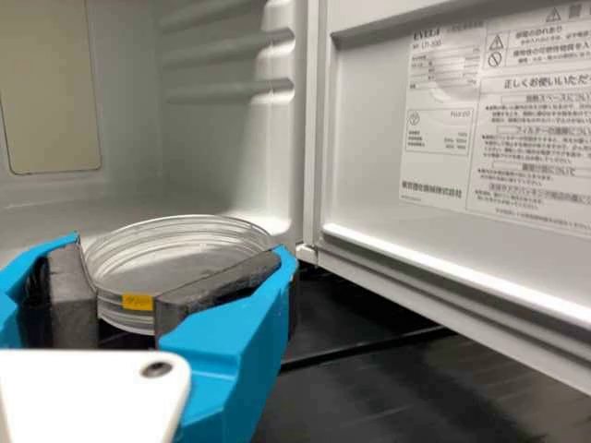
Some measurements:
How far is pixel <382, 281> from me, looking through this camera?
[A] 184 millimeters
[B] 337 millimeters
[B]

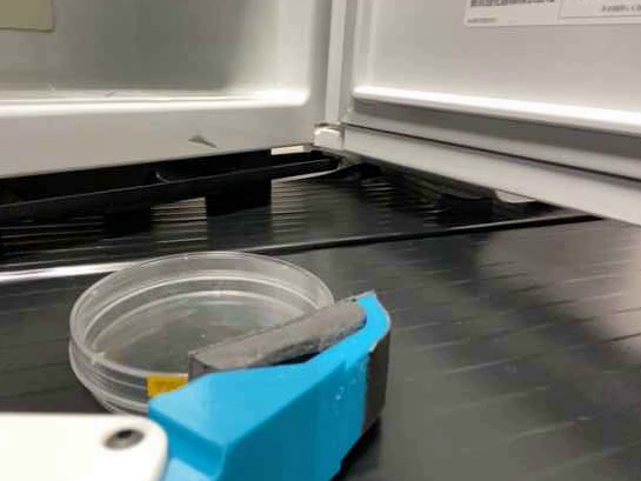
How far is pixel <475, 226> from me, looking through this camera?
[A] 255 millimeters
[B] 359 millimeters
[B]

